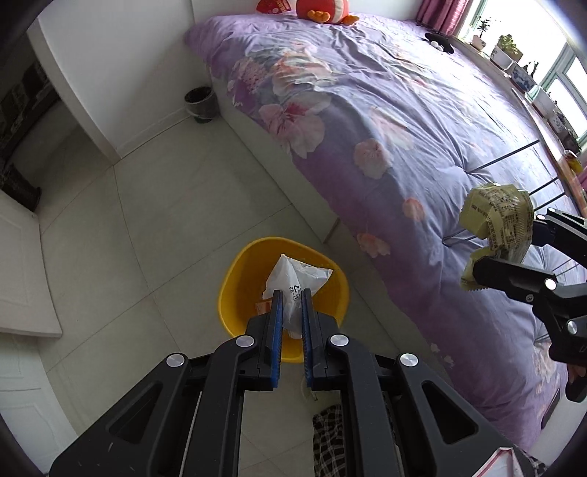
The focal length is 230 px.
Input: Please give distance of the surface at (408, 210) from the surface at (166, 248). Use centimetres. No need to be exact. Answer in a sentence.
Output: The estimated distance from the surface at (166, 248) to the surface at (408, 210) is 83 cm.
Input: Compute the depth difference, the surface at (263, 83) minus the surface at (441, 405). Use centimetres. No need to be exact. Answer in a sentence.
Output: Depth-wise, the surface at (263, 83) exceeds the surface at (441, 405) by 42 cm.
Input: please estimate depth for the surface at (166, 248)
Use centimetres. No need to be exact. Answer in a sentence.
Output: The surface at (166, 248) is at a depth of 79 cm.
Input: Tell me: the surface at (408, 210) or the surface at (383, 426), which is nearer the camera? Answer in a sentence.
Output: Of the surface at (408, 210) and the surface at (383, 426), the one in front from the camera's view is the surface at (383, 426).
